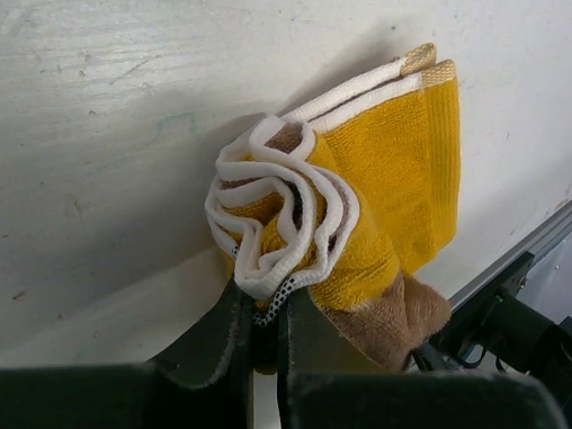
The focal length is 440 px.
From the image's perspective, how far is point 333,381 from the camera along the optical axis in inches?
1.33

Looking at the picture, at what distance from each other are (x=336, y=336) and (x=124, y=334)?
9.6 cm

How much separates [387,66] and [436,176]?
56 millimetres

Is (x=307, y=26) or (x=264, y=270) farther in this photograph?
(x=307, y=26)

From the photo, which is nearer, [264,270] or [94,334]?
[264,270]

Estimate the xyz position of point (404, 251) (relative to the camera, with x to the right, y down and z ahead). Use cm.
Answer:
(5.6, 1.8, 20.7)

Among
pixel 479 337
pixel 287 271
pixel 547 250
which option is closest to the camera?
pixel 287 271

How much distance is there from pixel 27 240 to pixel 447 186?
0.525ft

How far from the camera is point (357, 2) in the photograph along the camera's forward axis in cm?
15.1

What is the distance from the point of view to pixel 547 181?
1.428 ft

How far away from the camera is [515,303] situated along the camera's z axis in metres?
0.447

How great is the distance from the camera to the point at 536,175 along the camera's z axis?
0.400m

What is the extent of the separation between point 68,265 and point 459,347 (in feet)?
1.380

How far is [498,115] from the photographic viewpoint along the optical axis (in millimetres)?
277

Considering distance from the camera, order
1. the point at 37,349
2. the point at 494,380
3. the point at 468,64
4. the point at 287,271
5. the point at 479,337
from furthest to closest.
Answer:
the point at 479,337 > the point at 468,64 > the point at 37,349 > the point at 287,271 > the point at 494,380

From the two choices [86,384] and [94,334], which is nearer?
[86,384]

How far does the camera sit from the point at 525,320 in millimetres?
430

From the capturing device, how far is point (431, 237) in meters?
0.210

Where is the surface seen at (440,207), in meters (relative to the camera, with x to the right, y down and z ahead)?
(0.071, -0.003, 0.199)

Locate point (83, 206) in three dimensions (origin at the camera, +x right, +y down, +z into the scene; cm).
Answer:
(-5.6, -0.2, 12.2)

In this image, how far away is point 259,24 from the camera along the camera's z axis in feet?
0.425

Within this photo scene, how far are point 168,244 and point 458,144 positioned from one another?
0.404 feet
